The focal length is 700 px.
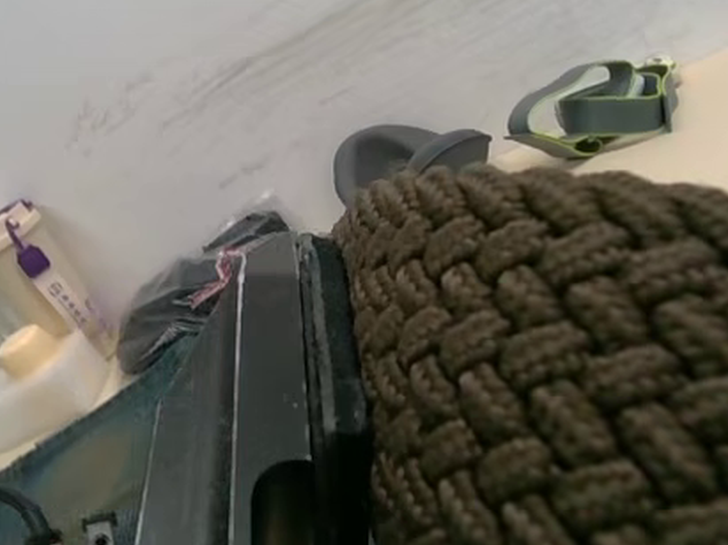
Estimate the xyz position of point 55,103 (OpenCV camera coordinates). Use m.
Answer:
(-0.342, -0.188, 0.729)

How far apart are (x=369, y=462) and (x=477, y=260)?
0.021 metres

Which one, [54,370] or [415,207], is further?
[54,370]

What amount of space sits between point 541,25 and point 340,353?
70.7 cm

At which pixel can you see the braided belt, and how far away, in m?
[587, 363], 0.062 m

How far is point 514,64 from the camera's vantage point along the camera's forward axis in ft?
2.345

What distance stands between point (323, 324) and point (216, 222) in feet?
2.401

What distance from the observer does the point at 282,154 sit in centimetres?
75.0

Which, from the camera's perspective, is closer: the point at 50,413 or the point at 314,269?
the point at 314,269

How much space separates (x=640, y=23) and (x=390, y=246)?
732 mm

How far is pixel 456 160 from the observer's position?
23.64 inches

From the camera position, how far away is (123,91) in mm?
725

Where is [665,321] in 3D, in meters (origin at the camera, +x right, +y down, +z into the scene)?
(0.026, 0.004, 0.062)

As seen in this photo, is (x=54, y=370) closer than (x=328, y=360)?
No

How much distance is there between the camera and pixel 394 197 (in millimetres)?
73

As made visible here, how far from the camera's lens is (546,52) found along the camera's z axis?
711 millimetres

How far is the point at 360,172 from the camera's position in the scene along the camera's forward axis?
2.402 ft

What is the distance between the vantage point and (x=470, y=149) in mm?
607
